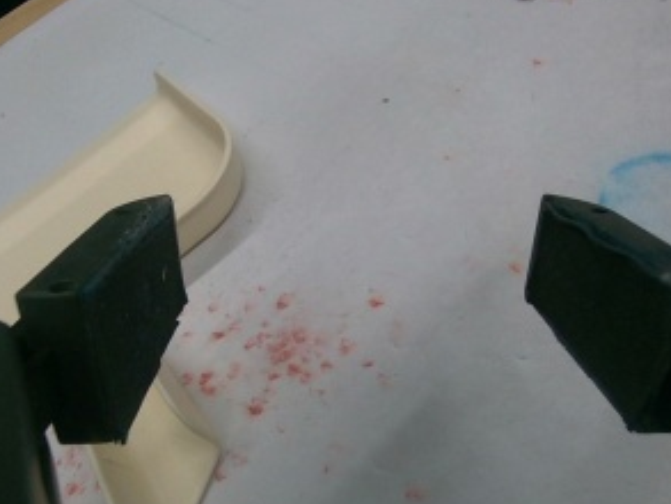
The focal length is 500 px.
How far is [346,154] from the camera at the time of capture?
20.3 cm

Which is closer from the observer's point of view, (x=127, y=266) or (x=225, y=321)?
(x=127, y=266)

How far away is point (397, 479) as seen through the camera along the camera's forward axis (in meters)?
0.133

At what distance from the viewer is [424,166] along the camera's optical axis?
19.0cm

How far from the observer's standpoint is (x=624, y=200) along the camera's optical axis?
16.2 cm

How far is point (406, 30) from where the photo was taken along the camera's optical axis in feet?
0.781

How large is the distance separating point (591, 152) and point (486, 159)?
35 millimetres

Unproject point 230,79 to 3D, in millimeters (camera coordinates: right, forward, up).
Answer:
(-53, 251, 87)

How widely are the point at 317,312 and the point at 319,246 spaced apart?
0.088 ft

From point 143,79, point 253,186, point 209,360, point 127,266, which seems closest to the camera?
point 127,266

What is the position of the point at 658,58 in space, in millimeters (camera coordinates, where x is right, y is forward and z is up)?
(124, 191, 74)

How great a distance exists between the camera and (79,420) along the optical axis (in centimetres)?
7.7

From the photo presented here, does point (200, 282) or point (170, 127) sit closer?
point (200, 282)

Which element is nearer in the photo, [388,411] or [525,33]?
[388,411]

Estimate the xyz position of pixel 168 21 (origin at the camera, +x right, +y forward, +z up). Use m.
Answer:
(-0.101, 0.299, 0.139)

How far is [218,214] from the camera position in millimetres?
193

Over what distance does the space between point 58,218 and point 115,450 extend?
11.9cm

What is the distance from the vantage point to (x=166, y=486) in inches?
5.65

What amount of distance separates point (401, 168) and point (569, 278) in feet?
0.343

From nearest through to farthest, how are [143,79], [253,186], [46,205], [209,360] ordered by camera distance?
[209,360], [253,186], [46,205], [143,79]

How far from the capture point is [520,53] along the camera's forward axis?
0.210m

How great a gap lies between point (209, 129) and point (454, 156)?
105 mm

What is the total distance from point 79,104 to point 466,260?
23.0 cm
